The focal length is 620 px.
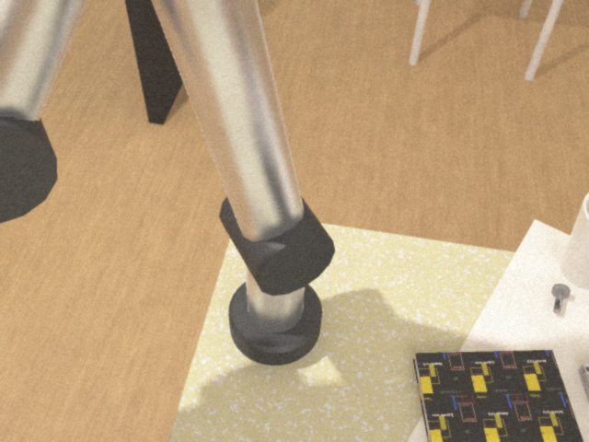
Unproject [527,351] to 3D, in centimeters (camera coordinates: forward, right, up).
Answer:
(64.2, 24.1, -13.5)

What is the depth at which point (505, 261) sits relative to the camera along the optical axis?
2.416ft

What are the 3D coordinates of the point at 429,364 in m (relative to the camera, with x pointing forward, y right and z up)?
(0.630, 0.137, -0.145)

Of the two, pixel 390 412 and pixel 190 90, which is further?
pixel 390 412

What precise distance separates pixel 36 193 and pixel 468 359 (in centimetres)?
45.2

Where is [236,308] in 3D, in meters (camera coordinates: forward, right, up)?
(0.643, -0.060, -0.090)

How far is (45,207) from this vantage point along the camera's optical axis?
162.6 cm

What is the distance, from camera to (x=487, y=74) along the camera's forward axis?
6.735ft

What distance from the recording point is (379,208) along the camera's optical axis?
5.434 ft

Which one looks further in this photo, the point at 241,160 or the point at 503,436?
the point at 503,436

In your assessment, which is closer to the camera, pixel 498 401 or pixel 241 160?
pixel 241 160

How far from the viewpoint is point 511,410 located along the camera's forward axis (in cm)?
60.0

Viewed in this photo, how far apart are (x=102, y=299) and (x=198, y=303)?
22.3 centimetres

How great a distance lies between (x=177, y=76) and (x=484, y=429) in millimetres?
1557

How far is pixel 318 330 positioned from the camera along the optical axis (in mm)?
641

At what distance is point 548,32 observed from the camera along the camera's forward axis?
1.898 m

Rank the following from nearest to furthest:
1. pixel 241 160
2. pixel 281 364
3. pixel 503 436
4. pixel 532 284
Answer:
pixel 241 160
pixel 503 436
pixel 281 364
pixel 532 284

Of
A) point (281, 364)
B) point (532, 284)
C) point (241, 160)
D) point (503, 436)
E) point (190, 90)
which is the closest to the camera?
point (190, 90)

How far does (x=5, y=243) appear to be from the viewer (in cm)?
154.6

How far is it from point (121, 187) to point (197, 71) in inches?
54.30

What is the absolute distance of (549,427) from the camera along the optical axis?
59.0cm

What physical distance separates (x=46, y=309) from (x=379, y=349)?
40.03 inches

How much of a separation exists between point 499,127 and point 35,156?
5.670 ft
